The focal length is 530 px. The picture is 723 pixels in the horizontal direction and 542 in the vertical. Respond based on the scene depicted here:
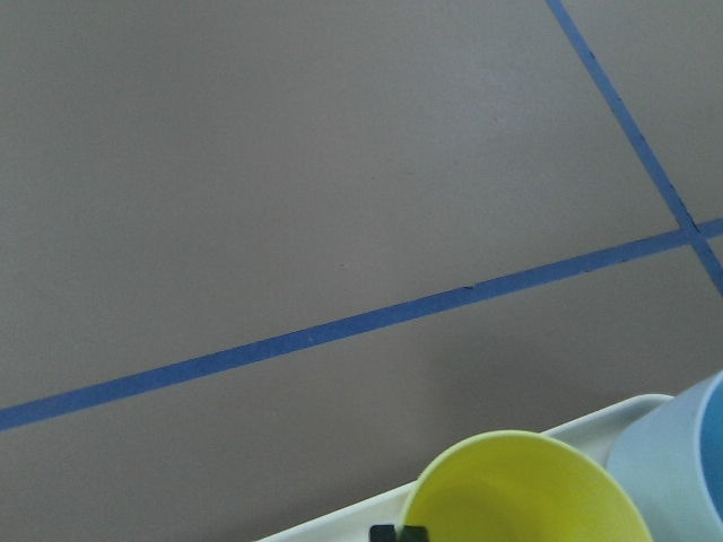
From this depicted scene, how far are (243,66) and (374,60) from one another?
0.276 ft

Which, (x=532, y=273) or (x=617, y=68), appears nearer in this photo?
(x=532, y=273)

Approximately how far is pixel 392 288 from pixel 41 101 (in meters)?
0.24

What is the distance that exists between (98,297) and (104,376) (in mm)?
42

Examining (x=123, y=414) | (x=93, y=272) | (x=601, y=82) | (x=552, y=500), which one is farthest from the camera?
(x=601, y=82)

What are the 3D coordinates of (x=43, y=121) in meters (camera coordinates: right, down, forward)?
(-0.190, -0.091, 0.312)

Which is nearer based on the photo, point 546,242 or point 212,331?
point 212,331

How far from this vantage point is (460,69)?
34.1 cm

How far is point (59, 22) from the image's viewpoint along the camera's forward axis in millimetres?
344

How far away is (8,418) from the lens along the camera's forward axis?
0.798 ft

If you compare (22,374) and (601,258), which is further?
(601,258)

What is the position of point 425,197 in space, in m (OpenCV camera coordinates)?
(0.036, -0.044, 0.300)

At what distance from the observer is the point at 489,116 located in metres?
0.33

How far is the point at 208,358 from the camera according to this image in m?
0.26

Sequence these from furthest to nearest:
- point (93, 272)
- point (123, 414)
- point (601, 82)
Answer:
1. point (601, 82)
2. point (93, 272)
3. point (123, 414)

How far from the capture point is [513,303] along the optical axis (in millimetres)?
276

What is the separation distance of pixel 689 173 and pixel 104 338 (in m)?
0.34

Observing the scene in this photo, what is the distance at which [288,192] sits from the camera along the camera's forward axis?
29.8 cm

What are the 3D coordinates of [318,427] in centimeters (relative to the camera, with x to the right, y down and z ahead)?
(-2.1, 7.2, 24.7)

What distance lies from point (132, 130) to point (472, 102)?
8.17 inches

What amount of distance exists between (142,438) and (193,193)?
0.435ft

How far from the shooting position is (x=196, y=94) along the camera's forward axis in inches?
12.75

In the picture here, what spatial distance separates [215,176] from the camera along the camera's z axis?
0.986 feet
